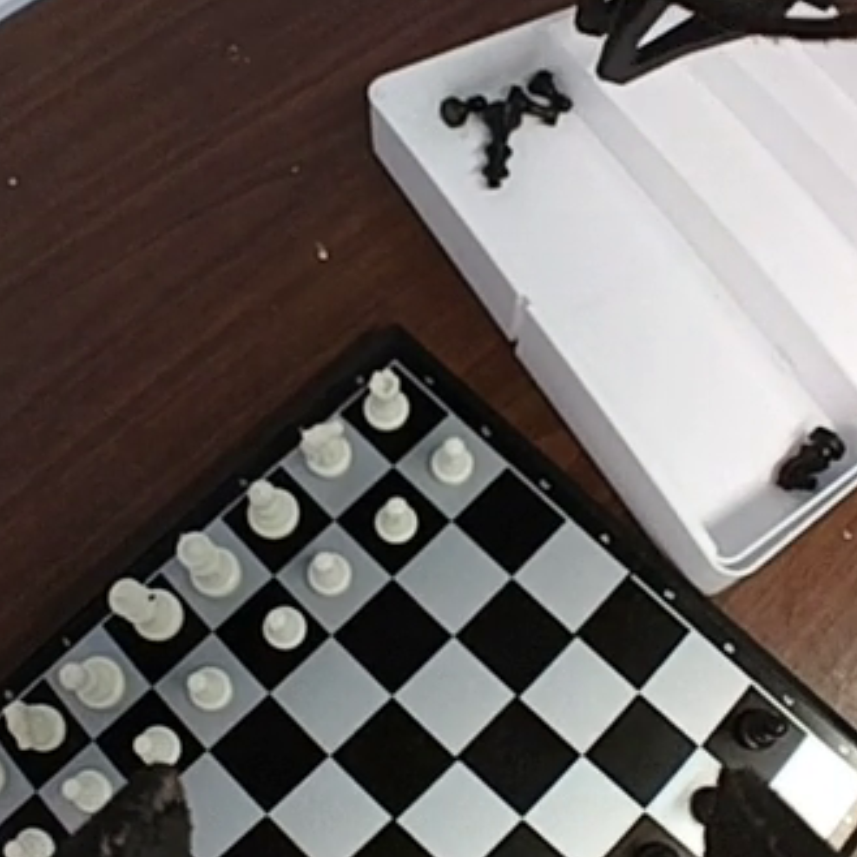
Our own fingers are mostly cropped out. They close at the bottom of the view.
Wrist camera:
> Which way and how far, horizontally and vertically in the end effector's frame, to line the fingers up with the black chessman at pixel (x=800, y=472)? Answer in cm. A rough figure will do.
Move the gripper 15 cm right and 10 cm down.
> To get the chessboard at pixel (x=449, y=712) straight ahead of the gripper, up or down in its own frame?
To aim directly at the chessboard at pixel (x=449, y=712), the end effector must shift, in its own frame, down.
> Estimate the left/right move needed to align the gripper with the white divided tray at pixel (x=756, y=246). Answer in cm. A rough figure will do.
About 15 cm right, I think.
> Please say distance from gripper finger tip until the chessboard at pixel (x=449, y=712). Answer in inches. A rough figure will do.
I estimate 9 in.
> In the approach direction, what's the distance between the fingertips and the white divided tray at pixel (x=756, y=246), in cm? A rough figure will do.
Something like 33 cm.
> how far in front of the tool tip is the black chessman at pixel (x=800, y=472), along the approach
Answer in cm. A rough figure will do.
24 cm along the approach axis.
